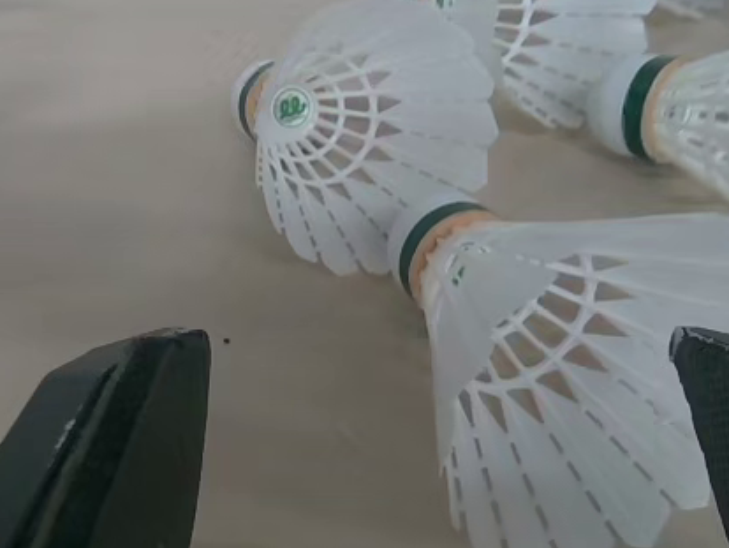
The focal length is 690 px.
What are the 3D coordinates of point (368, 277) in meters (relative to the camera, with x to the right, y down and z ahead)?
(0.001, 0.001, 0.164)

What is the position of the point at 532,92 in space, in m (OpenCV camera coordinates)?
(0.049, -0.053, 0.200)

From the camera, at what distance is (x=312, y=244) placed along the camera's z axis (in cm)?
17.0

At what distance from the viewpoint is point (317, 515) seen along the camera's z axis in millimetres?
118

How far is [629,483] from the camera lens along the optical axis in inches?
4.23

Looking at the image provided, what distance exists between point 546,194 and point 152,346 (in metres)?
0.119

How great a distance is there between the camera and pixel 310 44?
0.172m

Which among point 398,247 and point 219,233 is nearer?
point 398,247

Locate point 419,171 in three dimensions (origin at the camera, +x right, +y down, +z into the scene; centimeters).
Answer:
(1.3, -2.5, 16.8)

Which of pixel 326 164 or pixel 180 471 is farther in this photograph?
pixel 326 164

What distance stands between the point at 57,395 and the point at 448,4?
172mm

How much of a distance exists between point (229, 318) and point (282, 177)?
38 mm

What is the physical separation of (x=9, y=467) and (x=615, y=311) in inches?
3.80

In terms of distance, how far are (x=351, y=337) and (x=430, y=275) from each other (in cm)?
3.0

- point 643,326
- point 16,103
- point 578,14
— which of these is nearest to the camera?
point 643,326

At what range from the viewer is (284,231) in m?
0.174

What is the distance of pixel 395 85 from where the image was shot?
169 millimetres

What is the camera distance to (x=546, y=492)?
0.109 m

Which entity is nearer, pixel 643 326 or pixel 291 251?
pixel 643 326

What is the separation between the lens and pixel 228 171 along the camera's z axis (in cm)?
20.2

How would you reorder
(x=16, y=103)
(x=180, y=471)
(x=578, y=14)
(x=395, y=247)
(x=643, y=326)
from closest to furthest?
1. (x=180, y=471)
2. (x=643, y=326)
3. (x=395, y=247)
4. (x=578, y=14)
5. (x=16, y=103)

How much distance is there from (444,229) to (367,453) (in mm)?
47

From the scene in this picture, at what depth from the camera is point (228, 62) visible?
0.244m
